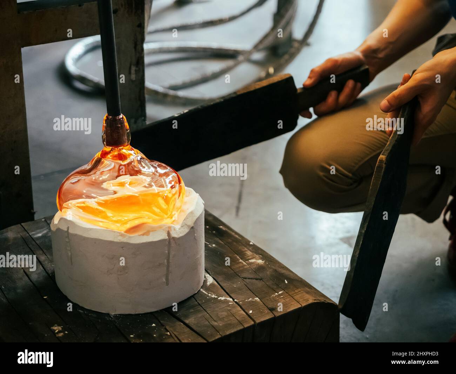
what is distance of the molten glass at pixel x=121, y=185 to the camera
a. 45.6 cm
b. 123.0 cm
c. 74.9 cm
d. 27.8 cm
b.
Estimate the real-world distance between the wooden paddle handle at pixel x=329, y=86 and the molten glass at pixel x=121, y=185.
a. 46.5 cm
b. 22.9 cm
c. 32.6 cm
a.
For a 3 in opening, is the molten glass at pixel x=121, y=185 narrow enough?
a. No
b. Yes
a.
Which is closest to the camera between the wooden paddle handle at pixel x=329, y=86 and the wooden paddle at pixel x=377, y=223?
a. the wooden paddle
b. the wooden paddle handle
a.
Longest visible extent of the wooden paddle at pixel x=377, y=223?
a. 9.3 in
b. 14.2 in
b.
